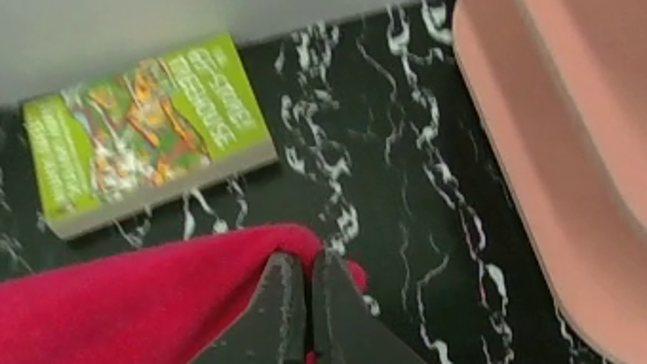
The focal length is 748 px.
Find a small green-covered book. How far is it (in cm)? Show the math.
Pixel: (143, 126)
Endpoints: (36, 176), (254, 95)
Size in pixels = √((254 − 36)² + (176 − 95)²) = 233 px
Real size ≈ 19.8 cm
Distance = focal length × real size / size in pixels = 748 × 19.8 / 233 = 63.6 cm
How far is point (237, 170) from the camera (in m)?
0.64
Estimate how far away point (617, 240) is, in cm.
54.8
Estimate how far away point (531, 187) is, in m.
0.58
